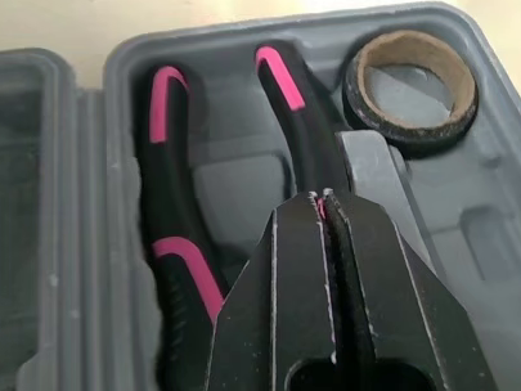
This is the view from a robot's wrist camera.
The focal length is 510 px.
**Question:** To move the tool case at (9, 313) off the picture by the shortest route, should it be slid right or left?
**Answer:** Left

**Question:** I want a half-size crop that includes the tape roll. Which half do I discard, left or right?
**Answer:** Left

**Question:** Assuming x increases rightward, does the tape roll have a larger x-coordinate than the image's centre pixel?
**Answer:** Yes

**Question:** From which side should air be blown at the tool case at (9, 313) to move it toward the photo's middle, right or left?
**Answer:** Left

